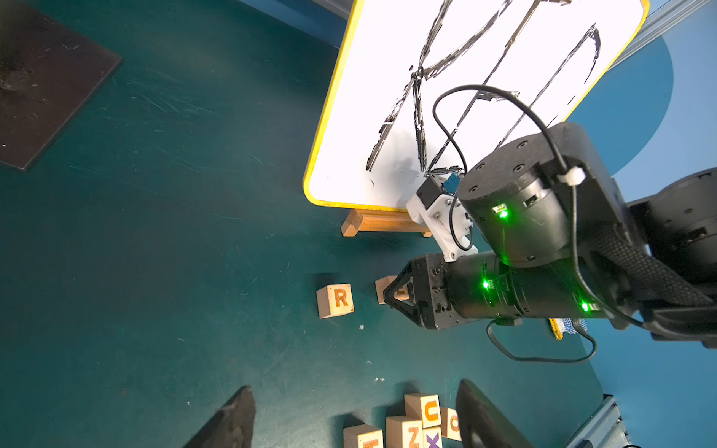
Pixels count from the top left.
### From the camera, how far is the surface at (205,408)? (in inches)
7.9in

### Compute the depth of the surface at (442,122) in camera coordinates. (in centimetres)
27.0cm

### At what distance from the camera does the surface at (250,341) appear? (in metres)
0.234m

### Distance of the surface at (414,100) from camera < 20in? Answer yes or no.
yes

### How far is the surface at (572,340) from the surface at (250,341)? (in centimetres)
69.7cm

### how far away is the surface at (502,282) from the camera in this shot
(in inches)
7.9in

